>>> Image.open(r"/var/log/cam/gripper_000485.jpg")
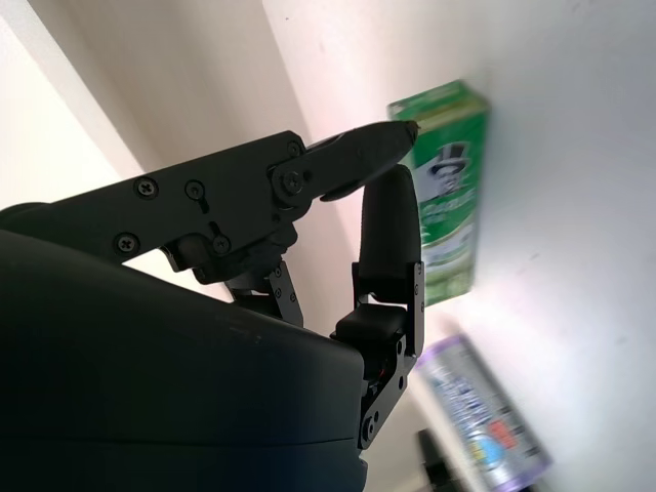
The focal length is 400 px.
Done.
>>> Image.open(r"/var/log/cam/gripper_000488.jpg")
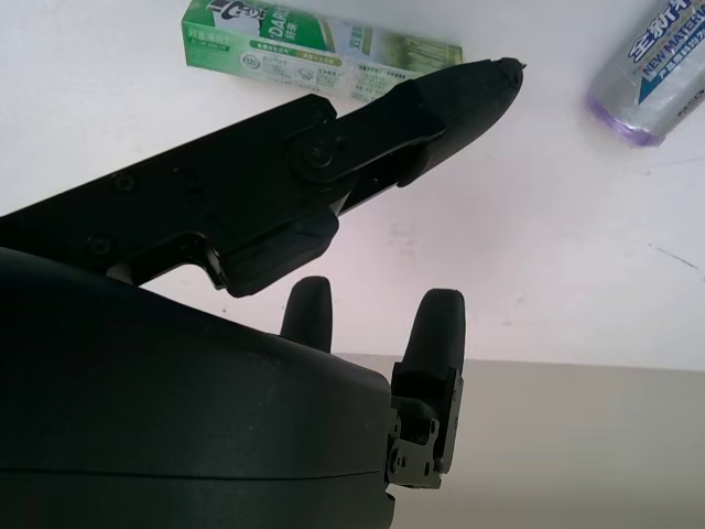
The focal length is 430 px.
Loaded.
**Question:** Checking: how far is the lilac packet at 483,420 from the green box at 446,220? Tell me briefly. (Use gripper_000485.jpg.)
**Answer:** Close to 171 millimeters.

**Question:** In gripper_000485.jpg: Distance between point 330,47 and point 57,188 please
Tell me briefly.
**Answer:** About 604 millimeters apart.

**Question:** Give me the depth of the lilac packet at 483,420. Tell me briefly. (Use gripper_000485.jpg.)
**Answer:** 295 millimeters or so.

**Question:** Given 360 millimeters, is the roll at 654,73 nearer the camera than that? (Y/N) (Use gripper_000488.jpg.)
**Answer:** Y.

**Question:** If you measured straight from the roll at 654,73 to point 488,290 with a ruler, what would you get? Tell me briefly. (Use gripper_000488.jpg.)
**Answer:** 248 millimeters or so.

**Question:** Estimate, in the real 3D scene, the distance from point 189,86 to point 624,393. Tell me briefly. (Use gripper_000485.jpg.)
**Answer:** Roughly 658 millimeters.

